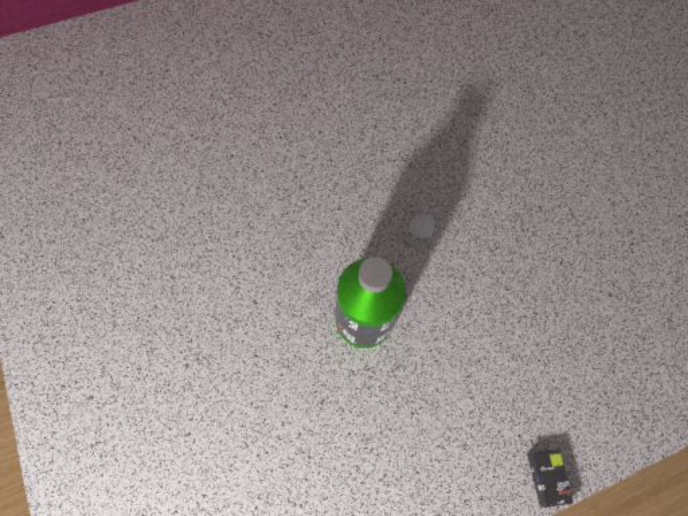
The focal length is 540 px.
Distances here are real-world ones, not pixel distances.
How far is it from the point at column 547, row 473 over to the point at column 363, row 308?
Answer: ~10 in.
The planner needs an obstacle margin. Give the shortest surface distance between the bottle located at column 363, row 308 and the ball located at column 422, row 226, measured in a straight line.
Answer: ~3 in.
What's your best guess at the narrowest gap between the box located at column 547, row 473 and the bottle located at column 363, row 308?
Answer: ~8 in.
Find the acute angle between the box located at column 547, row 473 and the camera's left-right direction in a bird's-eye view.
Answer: ~82°.
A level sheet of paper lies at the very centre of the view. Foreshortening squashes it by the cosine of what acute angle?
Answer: ~23°.
